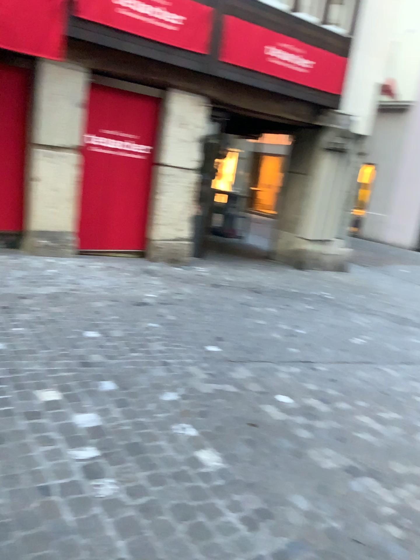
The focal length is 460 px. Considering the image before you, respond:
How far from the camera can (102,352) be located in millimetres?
3238

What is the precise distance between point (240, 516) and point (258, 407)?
1.05 m

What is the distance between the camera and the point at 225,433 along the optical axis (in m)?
2.51

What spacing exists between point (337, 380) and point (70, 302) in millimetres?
2353

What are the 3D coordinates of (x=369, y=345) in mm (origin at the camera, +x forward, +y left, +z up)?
(4754, -1643, -735)

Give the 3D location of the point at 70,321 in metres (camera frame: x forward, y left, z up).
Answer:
(3.67, 1.10, -0.38)

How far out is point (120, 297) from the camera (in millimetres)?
4543

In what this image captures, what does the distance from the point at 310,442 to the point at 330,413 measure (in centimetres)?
48

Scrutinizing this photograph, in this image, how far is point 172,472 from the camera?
2.08 m

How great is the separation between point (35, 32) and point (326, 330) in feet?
13.2

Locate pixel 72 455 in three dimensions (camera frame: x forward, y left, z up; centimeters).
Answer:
(205, 61, -80)

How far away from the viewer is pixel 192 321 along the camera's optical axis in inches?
171

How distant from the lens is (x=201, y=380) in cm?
313

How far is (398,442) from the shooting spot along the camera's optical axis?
2846 millimetres

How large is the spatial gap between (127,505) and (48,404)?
838mm

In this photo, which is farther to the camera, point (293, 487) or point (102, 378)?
point (102, 378)

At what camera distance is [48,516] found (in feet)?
5.52

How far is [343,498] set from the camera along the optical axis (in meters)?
2.14

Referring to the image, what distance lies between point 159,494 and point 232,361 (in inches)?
68.8
